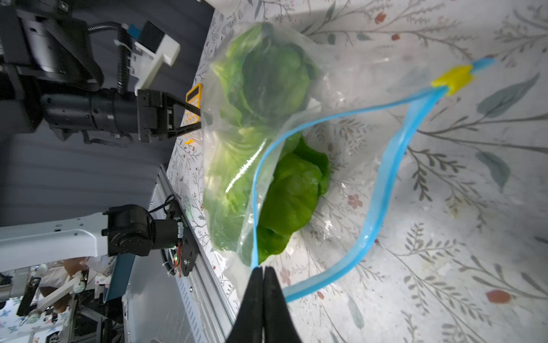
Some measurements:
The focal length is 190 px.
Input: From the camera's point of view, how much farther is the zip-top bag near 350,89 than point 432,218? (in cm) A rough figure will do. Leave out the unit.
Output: 6
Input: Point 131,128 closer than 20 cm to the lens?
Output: No
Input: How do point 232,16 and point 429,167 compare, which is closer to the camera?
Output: point 429,167
